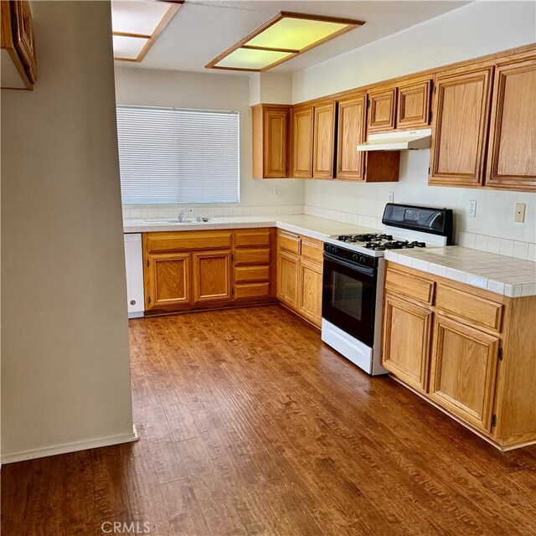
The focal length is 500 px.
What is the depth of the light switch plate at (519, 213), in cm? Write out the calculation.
Endpoints: (521, 202), (519, 223)
Actual span ≈ 12.3 cm
Apparent span = √((521 − 519)² + (223 − 202)²) = 21 px
Distance = focal length × actual span ÷ apparent span = 500 × 12.3 ÷ 21 = 292.9 cm
